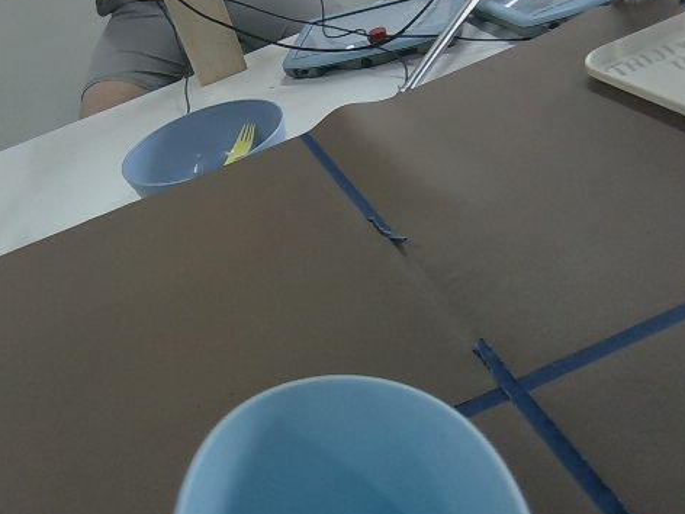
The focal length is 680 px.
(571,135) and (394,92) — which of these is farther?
(394,92)

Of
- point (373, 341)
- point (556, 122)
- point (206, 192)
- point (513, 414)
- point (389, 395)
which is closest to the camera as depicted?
point (389, 395)

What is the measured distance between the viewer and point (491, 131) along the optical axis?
1.917 feet

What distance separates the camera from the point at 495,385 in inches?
14.42

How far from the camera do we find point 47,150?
1161 millimetres

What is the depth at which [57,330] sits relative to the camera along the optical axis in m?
0.514

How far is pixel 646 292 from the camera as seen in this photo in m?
0.392

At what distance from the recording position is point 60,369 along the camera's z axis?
472mm

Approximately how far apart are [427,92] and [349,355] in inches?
14.24

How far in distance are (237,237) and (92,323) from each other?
0.133 meters

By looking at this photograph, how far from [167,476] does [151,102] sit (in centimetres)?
97.6

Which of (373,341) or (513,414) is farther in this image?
(373,341)

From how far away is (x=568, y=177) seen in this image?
0.500 meters

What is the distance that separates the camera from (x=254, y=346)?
1.443ft

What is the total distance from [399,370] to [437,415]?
0.202 meters

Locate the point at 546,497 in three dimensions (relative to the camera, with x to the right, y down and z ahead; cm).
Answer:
(9.0, 10.6, 30.9)

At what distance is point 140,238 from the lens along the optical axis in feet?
1.958

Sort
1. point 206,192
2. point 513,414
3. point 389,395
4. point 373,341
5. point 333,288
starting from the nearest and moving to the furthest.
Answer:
point 389,395, point 513,414, point 373,341, point 333,288, point 206,192

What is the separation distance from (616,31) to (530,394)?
1.526ft

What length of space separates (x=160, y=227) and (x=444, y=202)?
25.9cm

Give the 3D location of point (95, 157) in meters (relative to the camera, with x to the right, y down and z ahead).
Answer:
(-0.402, -0.162, 1.072)

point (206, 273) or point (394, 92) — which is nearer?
point (206, 273)

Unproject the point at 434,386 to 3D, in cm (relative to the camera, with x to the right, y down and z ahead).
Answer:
(5.0, 7.1, 37.6)
